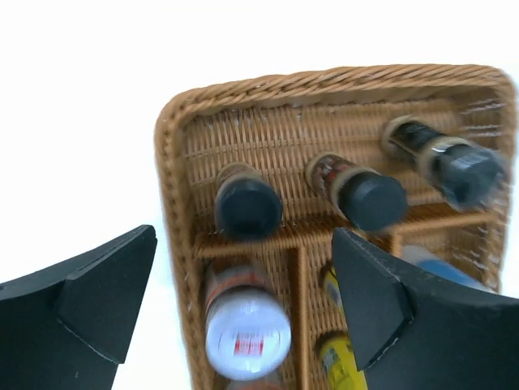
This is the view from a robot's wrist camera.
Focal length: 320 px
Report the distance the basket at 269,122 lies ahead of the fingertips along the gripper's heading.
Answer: The basket at 269,122 is 15.2 cm ahead.
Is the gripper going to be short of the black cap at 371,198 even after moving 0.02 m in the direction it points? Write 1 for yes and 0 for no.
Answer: 1
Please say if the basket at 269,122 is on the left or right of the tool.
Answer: Right!
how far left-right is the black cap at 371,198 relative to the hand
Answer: It's 7.9 cm to the right.
